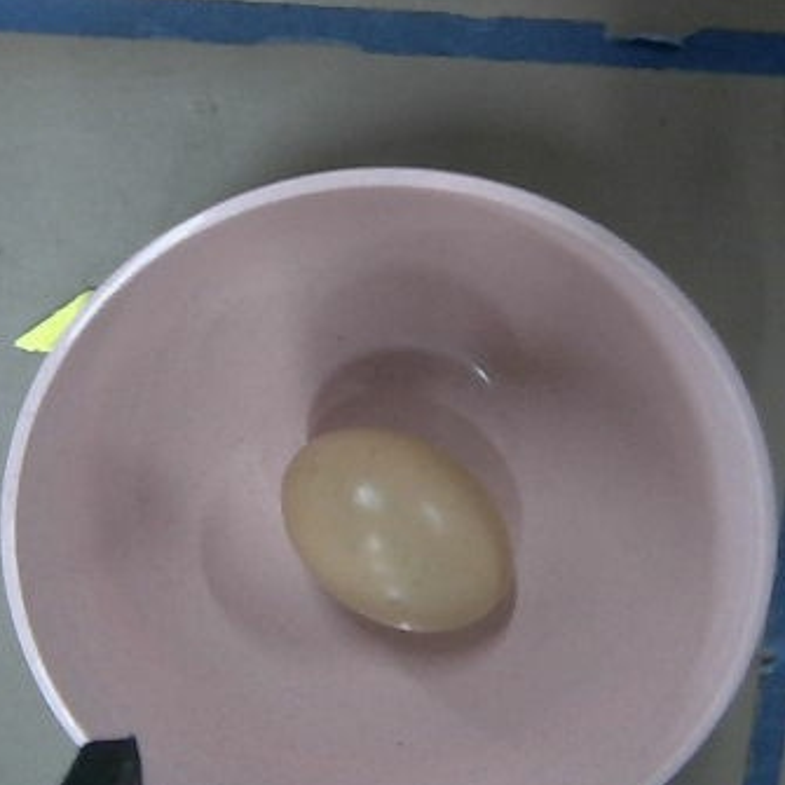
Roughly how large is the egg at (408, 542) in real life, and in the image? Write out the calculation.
Physical size ~ 5.7 cm
Edges: (309, 442), (484, 618)
Size in the image = sqrt((484 - 309)**2 + (618 - 442)**2) = 248 px
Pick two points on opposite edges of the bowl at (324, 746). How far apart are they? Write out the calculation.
Physical size ~ 14.8 cm
Edges: (3, 528), (774, 528)
Size in the image = 774 - 3 = 771 px
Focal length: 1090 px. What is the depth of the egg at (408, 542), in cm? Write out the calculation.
Distance from the camera = focal length * physical size / size in the image = 1090 * 5.7 / 248 = 25.1 cm
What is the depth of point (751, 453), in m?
0.21
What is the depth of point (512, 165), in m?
0.26
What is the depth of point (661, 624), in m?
0.24
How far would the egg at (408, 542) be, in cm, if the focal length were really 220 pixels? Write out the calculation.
Distance from the camera = focal length * physical size / size in the image = 220 * 5.7 / 248 = 5.1 cm
